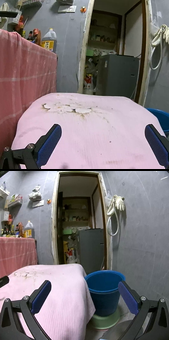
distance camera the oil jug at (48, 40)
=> 75.5 centimetres or so.
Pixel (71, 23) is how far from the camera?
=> Roughly 81.4 centimetres.
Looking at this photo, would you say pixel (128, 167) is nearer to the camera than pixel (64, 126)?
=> yep
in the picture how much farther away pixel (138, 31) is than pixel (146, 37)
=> Looks like 45.0 centimetres.
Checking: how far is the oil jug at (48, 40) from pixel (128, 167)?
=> 91.2 centimetres or so.
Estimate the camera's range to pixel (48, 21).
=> 78.8 centimetres or so.
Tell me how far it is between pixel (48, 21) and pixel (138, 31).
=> I'd say 141.1 centimetres.
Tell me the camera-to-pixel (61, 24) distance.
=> Somewhere near 80.7 centimetres.
